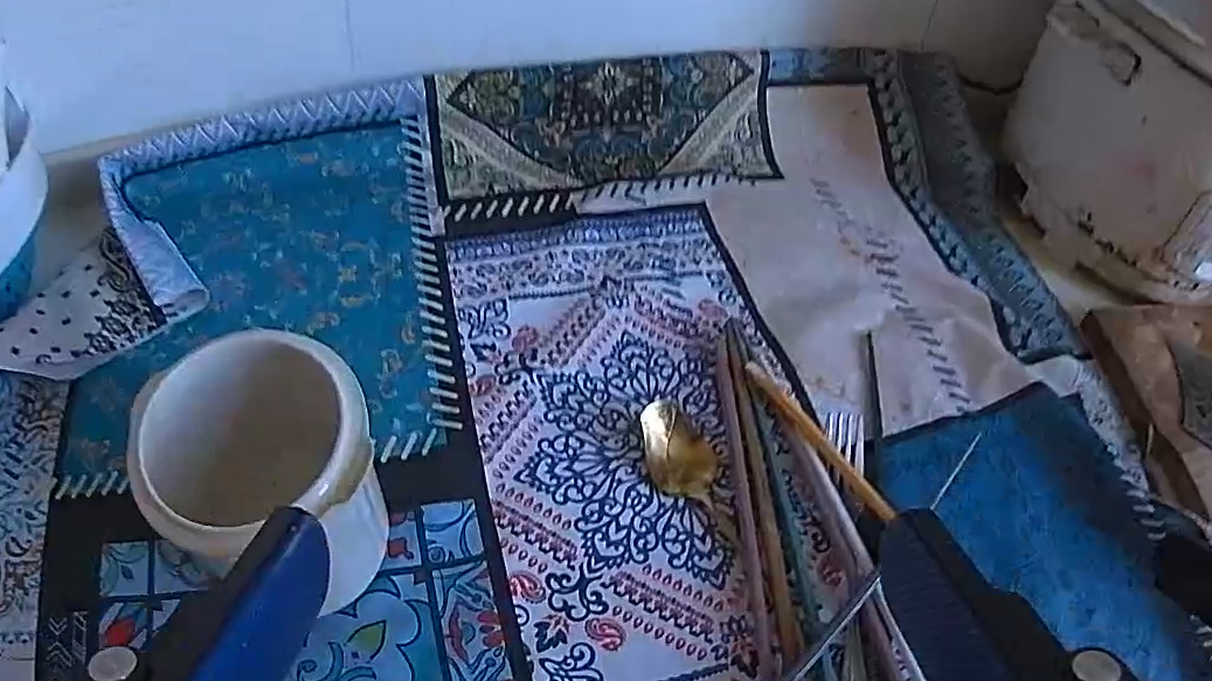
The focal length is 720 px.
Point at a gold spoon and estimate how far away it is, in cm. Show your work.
Position in the image: (681, 465)
Edge pixels: (640, 413), (729, 523)
Apparent span = sqrt((729 - 640)^2 + (523 - 413)^2) = 141 px
Actual span ≈ 6.7 cm
Depth = focal length * actual span / apparent span = 720 * 6.7 / 141 = 34.2 cm
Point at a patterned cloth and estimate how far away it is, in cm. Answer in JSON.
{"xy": [526, 138], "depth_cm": 48.5}
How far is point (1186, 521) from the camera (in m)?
0.296
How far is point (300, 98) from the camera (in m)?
0.428
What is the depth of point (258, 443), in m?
0.254
